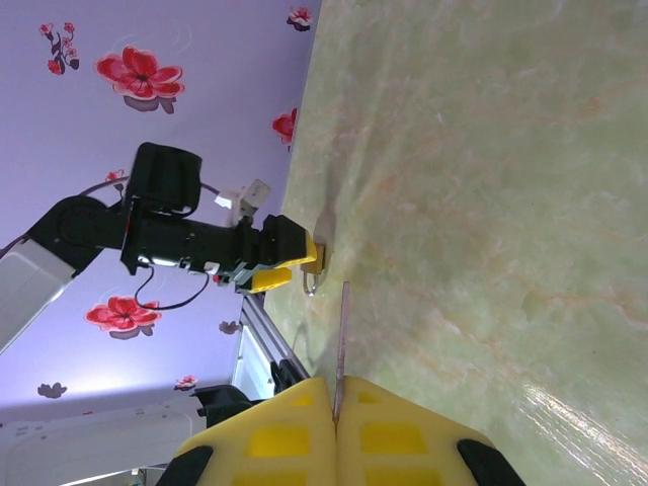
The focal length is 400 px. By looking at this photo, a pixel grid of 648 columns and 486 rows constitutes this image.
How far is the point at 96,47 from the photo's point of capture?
552 millimetres

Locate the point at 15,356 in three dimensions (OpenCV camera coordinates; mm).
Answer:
(-511, 186, 640)

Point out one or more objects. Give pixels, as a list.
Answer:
- thin key (343,329)

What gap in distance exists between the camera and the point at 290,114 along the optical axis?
0.71 meters

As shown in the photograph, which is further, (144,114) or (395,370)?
(144,114)

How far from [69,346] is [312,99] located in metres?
0.58

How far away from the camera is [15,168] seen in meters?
0.56

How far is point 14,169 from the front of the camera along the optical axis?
557 mm

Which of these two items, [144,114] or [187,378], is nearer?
[144,114]

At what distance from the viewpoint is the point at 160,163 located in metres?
0.41

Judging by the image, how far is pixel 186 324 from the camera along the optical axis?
76.1 cm

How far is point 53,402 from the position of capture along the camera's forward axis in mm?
693

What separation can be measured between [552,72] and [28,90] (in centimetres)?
63.0

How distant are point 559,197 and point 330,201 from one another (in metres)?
0.30

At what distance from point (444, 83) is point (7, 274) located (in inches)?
16.74

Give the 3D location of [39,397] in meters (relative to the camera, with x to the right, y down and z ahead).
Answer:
(-0.500, 0.268, 0.680)

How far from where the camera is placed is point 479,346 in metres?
0.31

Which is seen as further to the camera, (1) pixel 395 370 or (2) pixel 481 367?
(1) pixel 395 370
